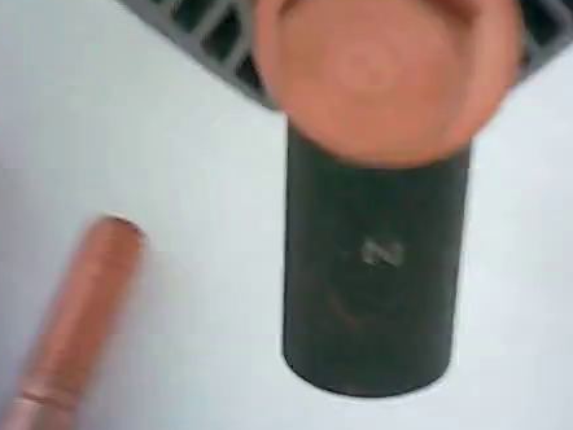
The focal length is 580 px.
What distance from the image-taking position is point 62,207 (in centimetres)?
20.2

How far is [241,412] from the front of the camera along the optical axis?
9.36 inches

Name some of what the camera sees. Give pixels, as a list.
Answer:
- held bolt (388, 36)

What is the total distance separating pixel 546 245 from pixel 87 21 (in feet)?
0.60

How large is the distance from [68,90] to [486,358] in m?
0.19

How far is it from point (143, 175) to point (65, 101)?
35 millimetres

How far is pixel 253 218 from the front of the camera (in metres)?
0.21

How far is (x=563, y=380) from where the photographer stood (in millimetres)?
248

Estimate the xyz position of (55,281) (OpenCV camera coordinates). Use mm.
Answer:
(-85, 24, 210)

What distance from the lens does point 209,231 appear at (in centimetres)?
21.1

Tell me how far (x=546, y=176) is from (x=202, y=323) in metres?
0.14

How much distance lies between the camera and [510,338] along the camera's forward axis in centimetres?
24.0

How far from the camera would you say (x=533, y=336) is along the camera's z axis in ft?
0.79

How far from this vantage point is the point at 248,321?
0.22 m

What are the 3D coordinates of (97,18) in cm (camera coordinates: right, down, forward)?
(-6.0, -6.2, 18.3)
